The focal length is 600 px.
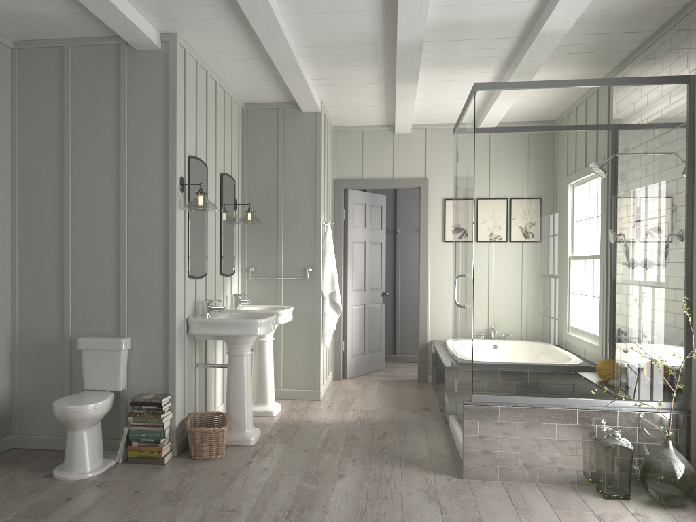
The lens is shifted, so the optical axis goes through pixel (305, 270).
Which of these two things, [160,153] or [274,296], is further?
[274,296]

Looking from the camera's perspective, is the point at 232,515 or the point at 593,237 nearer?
the point at 232,515

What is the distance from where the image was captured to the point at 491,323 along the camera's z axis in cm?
359

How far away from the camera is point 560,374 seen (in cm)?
353

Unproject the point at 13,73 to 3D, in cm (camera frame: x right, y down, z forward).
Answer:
(-199, -134, 410)

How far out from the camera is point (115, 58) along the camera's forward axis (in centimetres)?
400

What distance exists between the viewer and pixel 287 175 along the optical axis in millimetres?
5631

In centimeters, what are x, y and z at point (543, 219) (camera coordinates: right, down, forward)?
(140, -30, 354)

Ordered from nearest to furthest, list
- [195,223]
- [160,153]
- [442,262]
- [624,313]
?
[624,313] → [160,153] → [195,223] → [442,262]

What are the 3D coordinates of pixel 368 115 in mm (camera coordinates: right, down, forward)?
(640, -1570, 6105)

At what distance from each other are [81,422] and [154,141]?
1832mm

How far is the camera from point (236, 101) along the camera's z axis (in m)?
5.42

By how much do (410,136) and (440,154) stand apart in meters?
0.37

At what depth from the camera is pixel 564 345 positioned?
353 centimetres

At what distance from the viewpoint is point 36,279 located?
13.4 ft

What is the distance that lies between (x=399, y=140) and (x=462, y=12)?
2914 millimetres

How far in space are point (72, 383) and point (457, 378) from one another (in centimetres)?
272

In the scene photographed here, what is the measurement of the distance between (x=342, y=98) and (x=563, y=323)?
296cm

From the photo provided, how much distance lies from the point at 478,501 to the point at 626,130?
2.26 metres

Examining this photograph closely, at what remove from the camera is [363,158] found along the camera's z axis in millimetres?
6538

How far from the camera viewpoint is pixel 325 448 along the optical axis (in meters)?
4.15

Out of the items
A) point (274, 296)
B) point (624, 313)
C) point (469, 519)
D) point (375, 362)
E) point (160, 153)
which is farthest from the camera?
point (375, 362)

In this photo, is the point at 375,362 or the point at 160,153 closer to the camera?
the point at 160,153
